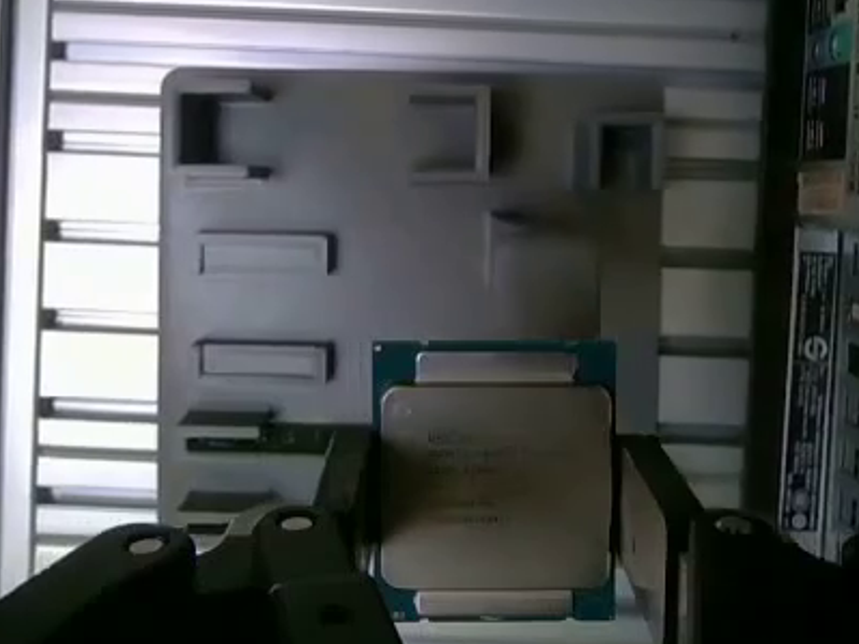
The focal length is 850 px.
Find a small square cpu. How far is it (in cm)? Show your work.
Location: (498, 431)
Endpoints: (494, 343), (494, 617)
Size in pixels = 617 − 343 = 274 px
True size ≈ 5.0 cm
Distance = focal length × true size ÷ size in pixels = 850 × 5.0 ÷ 274 = 15.5 cm
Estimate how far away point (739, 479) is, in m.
0.378
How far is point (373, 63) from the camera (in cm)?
37.4
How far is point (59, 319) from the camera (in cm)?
37.8
